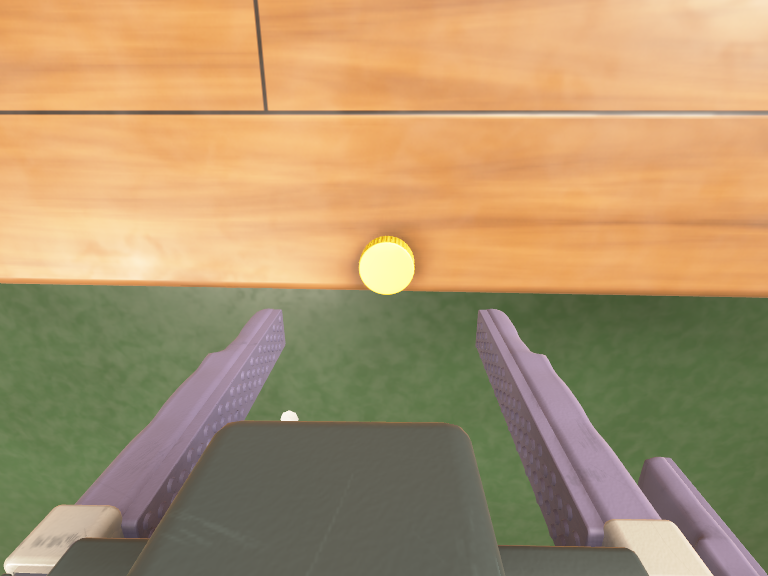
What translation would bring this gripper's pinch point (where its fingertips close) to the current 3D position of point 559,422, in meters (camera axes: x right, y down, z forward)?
(0.044, 0.016, -0.072)

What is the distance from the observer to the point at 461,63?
0.699 feet

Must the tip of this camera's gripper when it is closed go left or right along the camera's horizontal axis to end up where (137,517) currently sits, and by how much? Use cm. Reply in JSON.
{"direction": "left", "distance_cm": 4.4}

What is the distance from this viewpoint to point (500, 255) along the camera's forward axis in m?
0.250

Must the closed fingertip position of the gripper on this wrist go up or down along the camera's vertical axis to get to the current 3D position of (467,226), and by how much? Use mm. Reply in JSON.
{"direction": "up", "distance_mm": 54}

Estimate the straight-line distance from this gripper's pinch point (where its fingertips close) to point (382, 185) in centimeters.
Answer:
10.5

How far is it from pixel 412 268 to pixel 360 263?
0.031m

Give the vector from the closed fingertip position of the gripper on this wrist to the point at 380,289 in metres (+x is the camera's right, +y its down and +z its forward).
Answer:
(0.000, -0.016, 0.077)

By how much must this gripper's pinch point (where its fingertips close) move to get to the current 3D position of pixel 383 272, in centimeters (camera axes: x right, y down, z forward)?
(0.2, -2.6, 7.3)

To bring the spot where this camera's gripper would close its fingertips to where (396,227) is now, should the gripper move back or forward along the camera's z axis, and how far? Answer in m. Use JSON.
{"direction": "forward", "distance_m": 0.079}

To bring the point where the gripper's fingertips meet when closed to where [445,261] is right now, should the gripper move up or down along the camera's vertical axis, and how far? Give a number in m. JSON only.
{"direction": "up", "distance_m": 0.033}

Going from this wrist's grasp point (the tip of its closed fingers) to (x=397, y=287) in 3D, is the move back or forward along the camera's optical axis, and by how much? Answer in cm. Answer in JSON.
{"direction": "forward", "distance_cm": 7.6}

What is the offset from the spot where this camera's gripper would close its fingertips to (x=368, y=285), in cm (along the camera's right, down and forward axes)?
(-0.8, -1.8, 7.6)

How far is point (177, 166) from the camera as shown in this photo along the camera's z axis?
23.9cm

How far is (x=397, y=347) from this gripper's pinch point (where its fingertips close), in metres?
0.976

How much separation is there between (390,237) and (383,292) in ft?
0.113

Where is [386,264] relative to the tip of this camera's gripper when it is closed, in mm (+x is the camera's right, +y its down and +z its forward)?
(3, -31, 71)

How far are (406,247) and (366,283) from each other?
0.033m

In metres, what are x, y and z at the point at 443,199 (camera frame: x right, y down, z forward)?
(0.036, -0.053, 0.239)

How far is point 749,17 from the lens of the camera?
20.0cm
